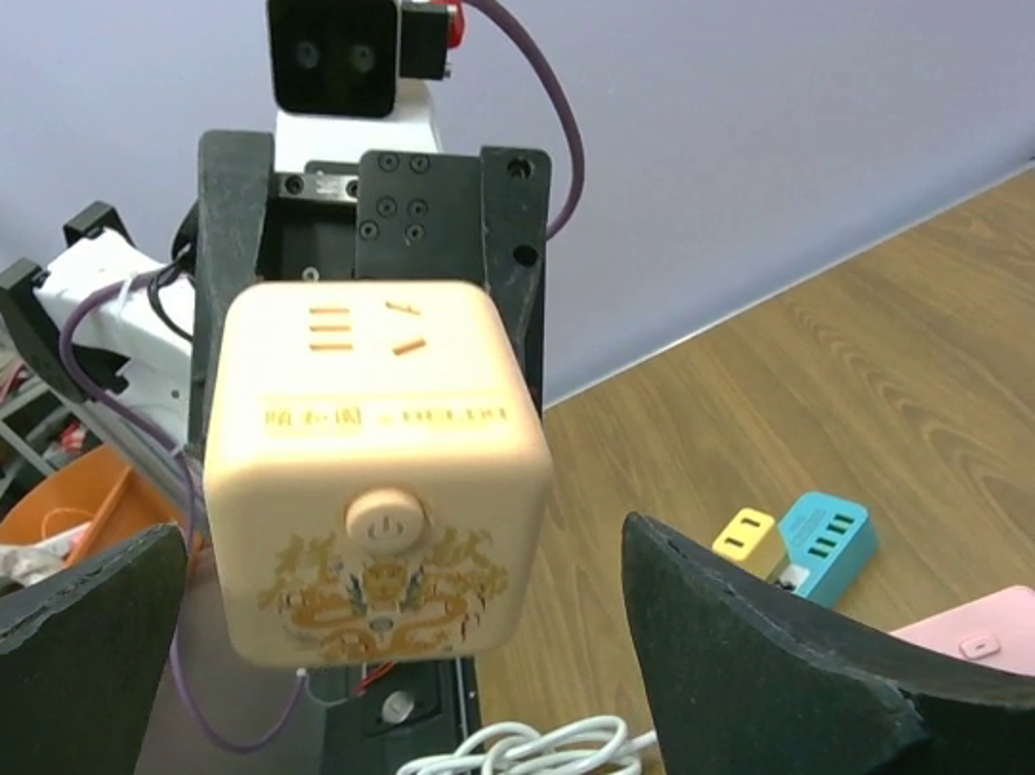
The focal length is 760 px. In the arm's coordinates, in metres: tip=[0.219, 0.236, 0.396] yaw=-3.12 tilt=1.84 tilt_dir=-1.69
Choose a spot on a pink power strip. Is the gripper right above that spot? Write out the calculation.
Pink power strip: at (990, 630)
Going straight down, the gripper lands at: (401, 534)
Gap right in the image ≈ 0.170 m
Gap up in the image ≈ 0.164 m (measured parallel to the ground, though from here the point appears below the landing spot)
Image right, in the arm's axes = (cos(yaw), sin(yaw)) = (cos(-3.12), sin(-3.12)) = (-1.000, -0.022)
Image up, in the arm's axes = (-sin(yaw), cos(yaw)) = (0.022, -1.000)
Move = gap right * image right + gap up * image up = 0.170 * (-1.000, -0.022) + 0.164 * (0.022, -1.000) = (-0.166, -0.168) m
New position = tip + move = (0.219, 0.236) + (-0.166, -0.168) = (0.053, 0.068) m
Distance to move = sqrt((-0.166)^2 + (-0.168)^2) = 0.236 m
Lined up (within 0.02 m)? 0.236 >= 0.02, so no
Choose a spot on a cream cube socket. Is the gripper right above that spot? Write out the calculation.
Cream cube socket: at (379, 459)
Going straight down, the gripper lands at: (401, 534)
Gap right in the image ≈ 0.013 m (measured parallel to the ground, though from here the point appears left of the landing spot)
Gap up in the image ≈ -0.020 m (measured parallel to the ground, though from here the point appears above the landing spot)
Image right, in the arm's axes = (cos(yaw), sin(yaw)) = (cos(-3.12), sin(-3.12)) = (-1.000, -0.022)
Image up, in the arm's axes = (-sin(yaw), cos(yaw)) = (0.022, -1.000)
Move = gap right * image right + gap up * image up = 0.013 * (-1.000, -0.022) + (-0.020) * (0.022, -1.000) = (-0.013, 0.020) m
New position = tip + move = (0.219, 0.236) + (-0.013, 0.020) = (0.206, 0.256) m
Distance to move = sqrt((-0.013)^2 + 0.020^2) = 0.024 m
Lined up (within 0.02 m)? 0.024 >= 0.02, so no
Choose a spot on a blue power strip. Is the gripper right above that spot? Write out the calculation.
Blue power strip: at (829, 535)
Going straight down, the gripper lands at: (401, 534)
Gap right in the image ≈ 0.130 m
Gap up in the image ≈ 0.266 m
Image right, in the arm's axes = (cos(yaw), sin(yaw)) = (cos(-3.12), sin(-3.12)) = (-1.000, -0.022)
Image up, in the arm's axes = (-sin(yaw), cos(yaw)) = (0.022, -1.000)
Move = gap right * image right + gap up * image up = 0.130 * (-1.000, -0.022) + 0.266 * (0.022, -1.000) = (-0.124, -0.269) m
New position = tip + move = (0.219, 0.236) + (-0.124, -0.269) = (0.095, -0.033) m
Distance to move = sqrt((-0.124)^2 + (-0.269)^2) = 0.296 m
Lined up (within 0.02 m)? 0.296 >= 0.02, so no
